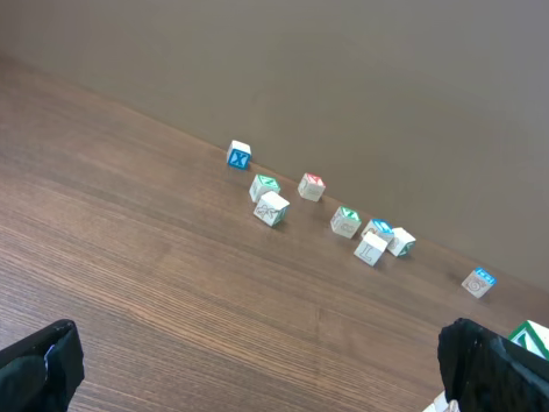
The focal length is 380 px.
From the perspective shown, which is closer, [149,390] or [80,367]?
[80,367]

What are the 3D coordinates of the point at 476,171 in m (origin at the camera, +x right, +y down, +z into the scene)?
(0.315, -0.054, 0.592)

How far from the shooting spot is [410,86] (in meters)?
0.545

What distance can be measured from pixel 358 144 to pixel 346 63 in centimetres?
12.3

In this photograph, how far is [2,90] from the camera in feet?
1.583

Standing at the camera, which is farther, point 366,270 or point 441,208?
point 441,208

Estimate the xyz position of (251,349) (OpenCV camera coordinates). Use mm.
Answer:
(-19, 117, 308)

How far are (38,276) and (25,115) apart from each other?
273 mm

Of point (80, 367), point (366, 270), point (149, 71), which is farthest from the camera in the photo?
point (149, 71)

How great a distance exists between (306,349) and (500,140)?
448 millimetres

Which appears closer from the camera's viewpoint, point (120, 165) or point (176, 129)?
point (120, 165)

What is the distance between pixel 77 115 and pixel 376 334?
469 millimetres

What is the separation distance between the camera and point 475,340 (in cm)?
8.5

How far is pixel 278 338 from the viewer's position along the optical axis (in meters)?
0.329

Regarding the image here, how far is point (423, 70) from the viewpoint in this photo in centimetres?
53.3

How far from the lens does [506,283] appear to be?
64.8cm

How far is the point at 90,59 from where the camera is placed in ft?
1.869

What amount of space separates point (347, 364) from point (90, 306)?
22.1 cm

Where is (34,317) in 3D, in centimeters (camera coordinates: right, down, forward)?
(-16.3, 7.5, 25.1)

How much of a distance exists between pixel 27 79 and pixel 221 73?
0.918 feet

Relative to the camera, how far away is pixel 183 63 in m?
0.560

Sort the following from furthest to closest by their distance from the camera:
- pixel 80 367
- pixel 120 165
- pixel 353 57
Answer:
pixel 353 57 → pixel 120 165 → pixel 80 367

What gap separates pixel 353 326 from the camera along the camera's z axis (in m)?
0.386
